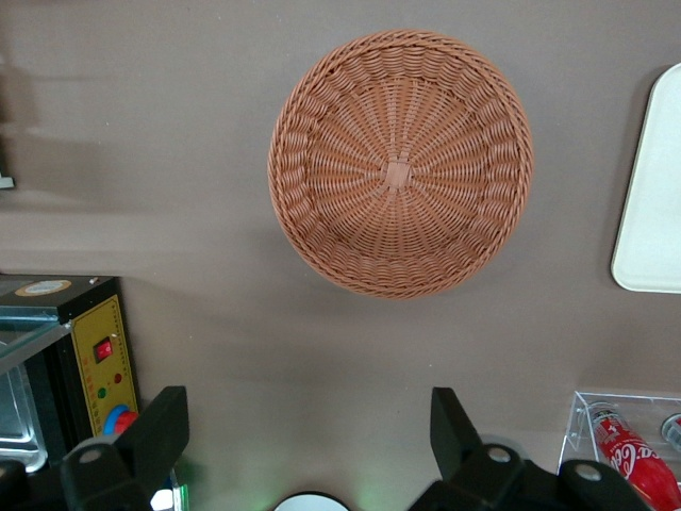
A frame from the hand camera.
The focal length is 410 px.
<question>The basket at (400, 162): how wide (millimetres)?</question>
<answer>roughly 291 mm</answer>
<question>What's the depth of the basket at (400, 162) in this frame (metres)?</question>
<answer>roughly 0.499 m</answer>
